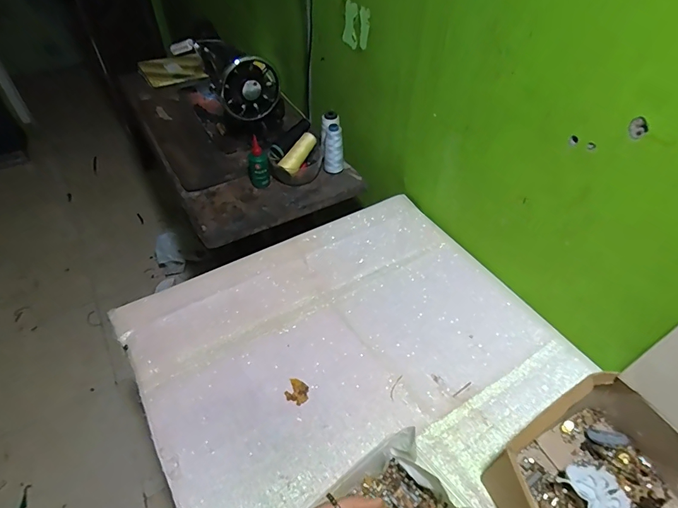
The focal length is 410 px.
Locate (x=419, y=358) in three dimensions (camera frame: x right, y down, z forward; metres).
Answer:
(0.124, 0.162, 0.629)

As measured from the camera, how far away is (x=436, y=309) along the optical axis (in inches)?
27.35

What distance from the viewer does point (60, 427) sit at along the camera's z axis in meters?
1.236

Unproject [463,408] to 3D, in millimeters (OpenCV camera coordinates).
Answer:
(176, 218, 578)

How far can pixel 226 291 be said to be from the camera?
0.719 m

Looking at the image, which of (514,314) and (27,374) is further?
(27,374)

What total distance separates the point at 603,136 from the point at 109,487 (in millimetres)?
1387

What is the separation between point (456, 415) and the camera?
1.873 ft

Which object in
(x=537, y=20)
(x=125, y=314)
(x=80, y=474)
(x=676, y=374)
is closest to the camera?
(x=676, y=374)

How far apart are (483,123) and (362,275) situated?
0.323m

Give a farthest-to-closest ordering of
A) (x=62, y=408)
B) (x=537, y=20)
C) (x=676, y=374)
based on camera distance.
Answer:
1. (x=62, y=408)
2. (x=537, y=20)
3. (x=676, y=374)

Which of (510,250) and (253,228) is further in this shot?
(253,228)

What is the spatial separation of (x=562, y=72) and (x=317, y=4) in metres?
0.564

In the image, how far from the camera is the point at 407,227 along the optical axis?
2.669 ft

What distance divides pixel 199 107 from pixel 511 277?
34.58 inches

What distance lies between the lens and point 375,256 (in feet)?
2.511

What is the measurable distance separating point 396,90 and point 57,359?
1407mm

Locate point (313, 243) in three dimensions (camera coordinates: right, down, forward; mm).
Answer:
(-48, -20, 774)

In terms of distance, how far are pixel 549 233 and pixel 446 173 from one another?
22.7 centimetres

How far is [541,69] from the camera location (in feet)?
1.691

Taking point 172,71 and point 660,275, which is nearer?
point 660,275

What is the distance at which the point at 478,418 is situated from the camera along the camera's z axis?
1.861ft

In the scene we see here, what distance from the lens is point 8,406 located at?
1.285 meters
